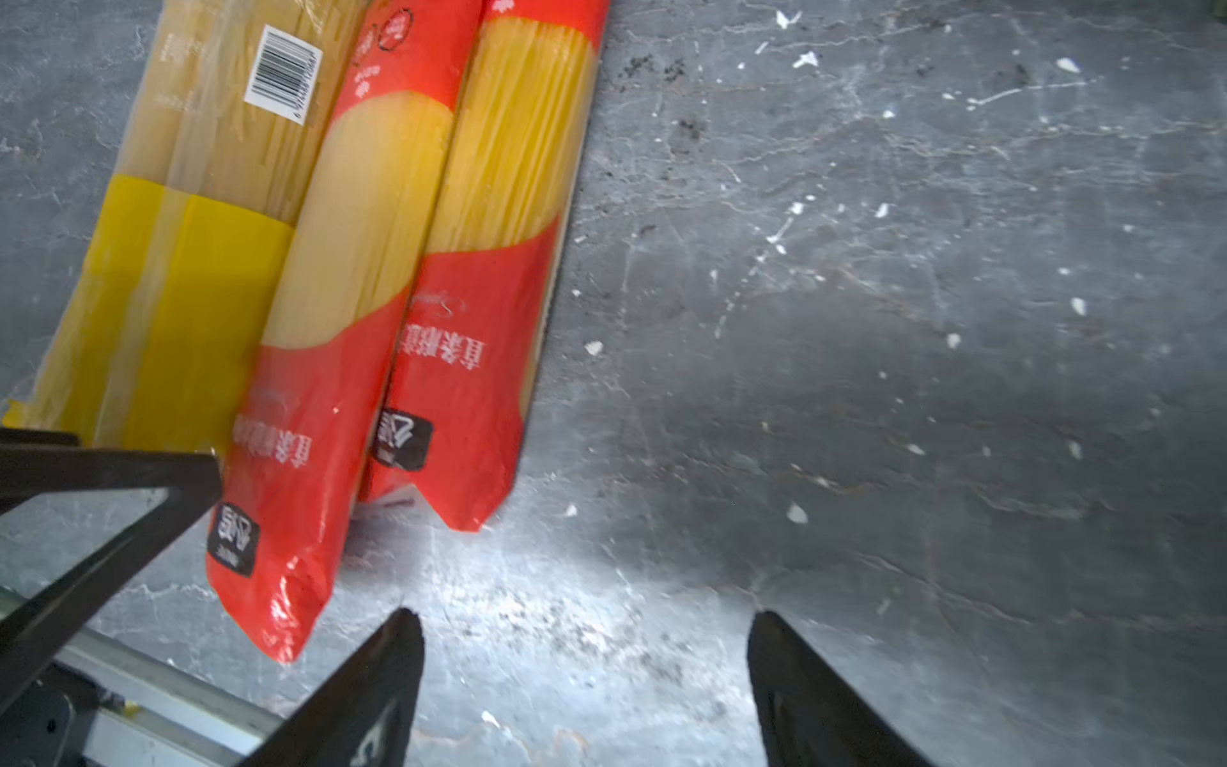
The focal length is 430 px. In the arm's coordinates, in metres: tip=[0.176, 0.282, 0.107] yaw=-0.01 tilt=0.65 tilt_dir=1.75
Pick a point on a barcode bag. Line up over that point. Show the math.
Barcode bag: at (445, 454)
Going straight down, the gripper lands at: (625, 545)
Offset right in the picture: about -0.069 m
Offset up in the picture: about 0.036 m
Picture right, in the arm's axes = (cos(yaw), sin(yaw)) = (cos(-0.01), sin(-0.01)) = (1.000, -0.010)
Picture up, in the arm's axes = (-sin(yaw), cos(yaw)) = (0.010, 1.000)
Move = offset right * picture right + offset up * picture up = -0.069 * (1.000, -0.010) + 0.036 * (0.010, 1.000) = (-0.069, 0.037) m
New position = tip + move = (0.176, 0.282) + (-0.069, 0.037) = (0.107, 0.319) m
Distance to move = sqrt((-0.069)^2 + 0.037^2) = 0.078 m
Lined up already (within 0.02 m)? 0.078 >= 0.02, so no
